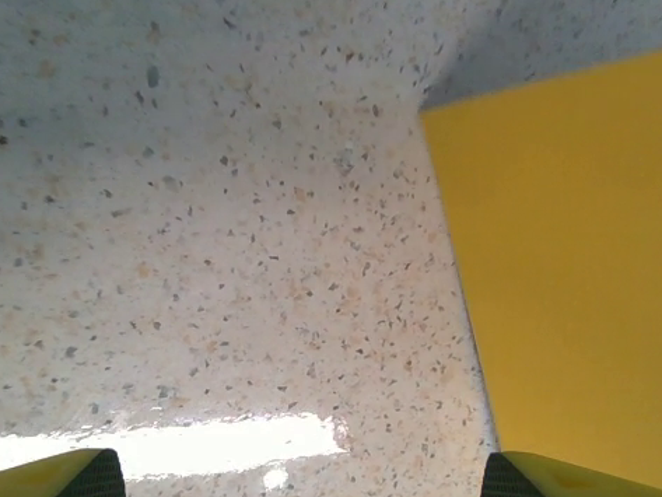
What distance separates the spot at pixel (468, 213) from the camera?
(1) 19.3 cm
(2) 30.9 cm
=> 1
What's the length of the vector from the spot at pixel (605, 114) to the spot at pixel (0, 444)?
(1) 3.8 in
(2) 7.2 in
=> 2
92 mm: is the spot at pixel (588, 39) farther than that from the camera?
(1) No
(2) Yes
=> 2
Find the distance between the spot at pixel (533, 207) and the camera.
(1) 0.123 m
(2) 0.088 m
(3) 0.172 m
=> 3
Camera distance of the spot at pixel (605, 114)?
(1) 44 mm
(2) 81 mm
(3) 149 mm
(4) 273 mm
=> 3
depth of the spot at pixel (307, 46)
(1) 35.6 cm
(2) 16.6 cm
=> 2
